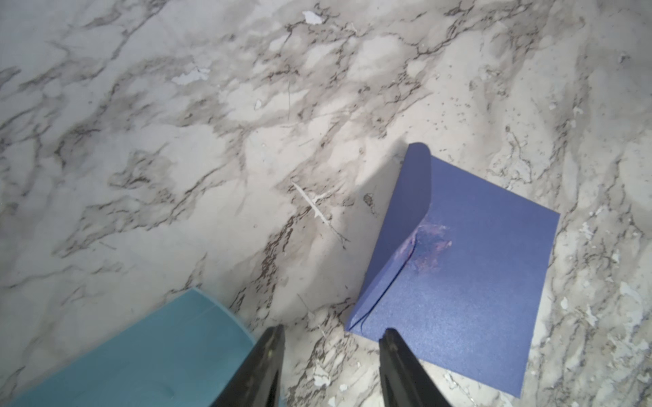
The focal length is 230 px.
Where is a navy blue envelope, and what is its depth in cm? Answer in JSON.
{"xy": [456, 276], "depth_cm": 13.8}
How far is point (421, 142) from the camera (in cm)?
13.3
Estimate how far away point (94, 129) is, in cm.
12.7
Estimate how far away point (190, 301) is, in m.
0.12
